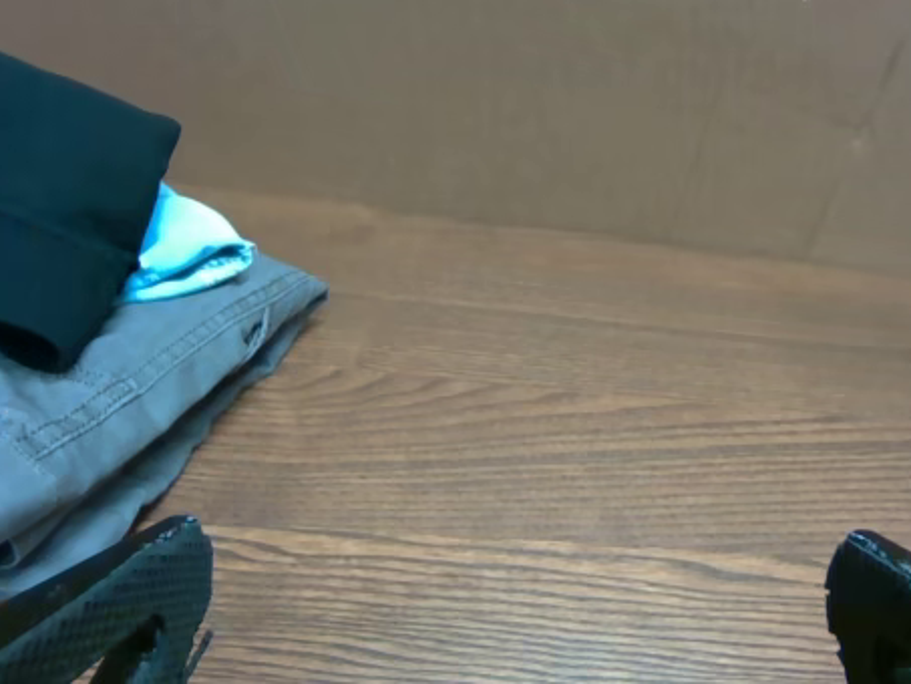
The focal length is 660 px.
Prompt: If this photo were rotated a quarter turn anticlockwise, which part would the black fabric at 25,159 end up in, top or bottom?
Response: bottom

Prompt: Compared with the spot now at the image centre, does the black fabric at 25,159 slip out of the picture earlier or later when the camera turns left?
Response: later

